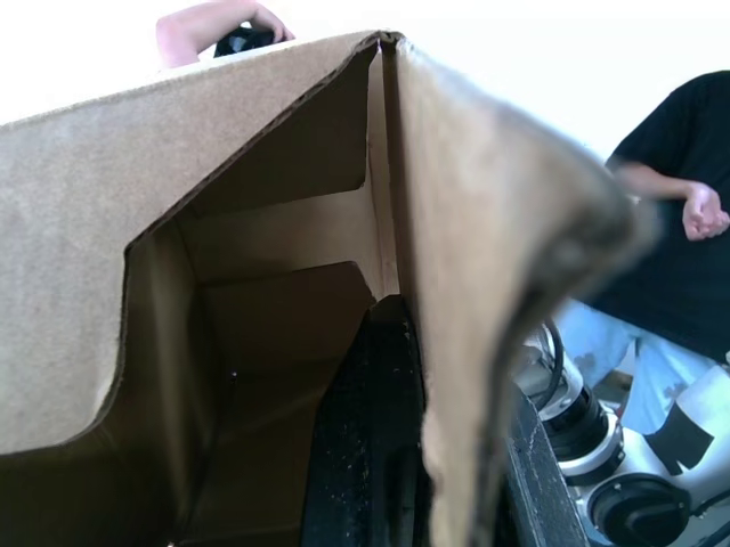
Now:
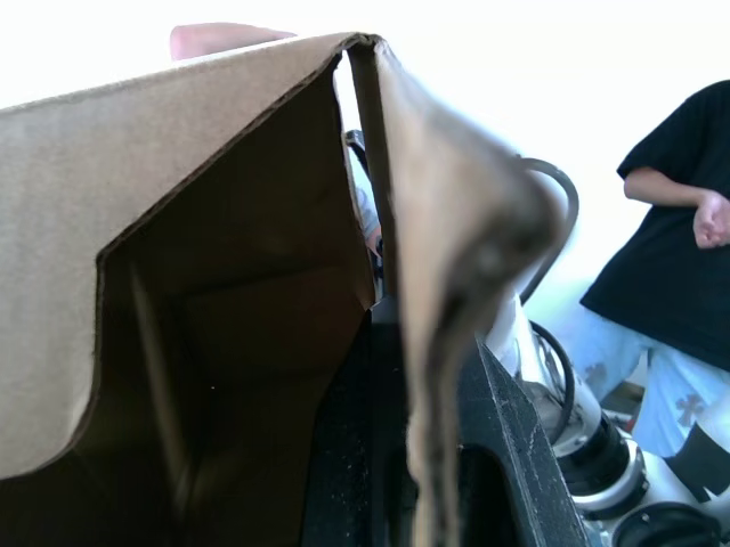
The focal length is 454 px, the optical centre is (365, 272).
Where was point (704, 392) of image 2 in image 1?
[689, 379]
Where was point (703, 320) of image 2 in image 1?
[689, 310]
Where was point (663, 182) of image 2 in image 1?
[651, 176]
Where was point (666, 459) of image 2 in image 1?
[646, 436]
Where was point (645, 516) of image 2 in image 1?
[617, 485]
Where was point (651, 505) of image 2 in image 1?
[625, 475]
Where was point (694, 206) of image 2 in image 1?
[682, 199]
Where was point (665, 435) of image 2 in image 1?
[653, 422]
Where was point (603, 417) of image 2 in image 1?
[585, 388]
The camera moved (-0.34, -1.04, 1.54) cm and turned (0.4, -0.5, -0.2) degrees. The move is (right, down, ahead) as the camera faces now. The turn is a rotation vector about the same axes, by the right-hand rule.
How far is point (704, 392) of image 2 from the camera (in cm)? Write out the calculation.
In image 1: (689, 379)
Lens distortion: small
With the camera's turn undone = (689, 379) rotated by (-0.4, 0.5, 0.2) degrees = (695, 384)
Parallax in x = 695 - 704 = -9 px, too small to triangulate
Estimated depth: about 89.6 cm
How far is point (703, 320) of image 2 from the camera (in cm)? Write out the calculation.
In image 1: (689, 310)
Lens distortion: small
With the camera's turn undone = (689, 310) rotated by (-0.4, 0.5, 0.2) degrees = (695, 315)
Parallax in x = 695 - 703 = -8 px, too small to triangulate
Estimated depth: about 88.6 cm
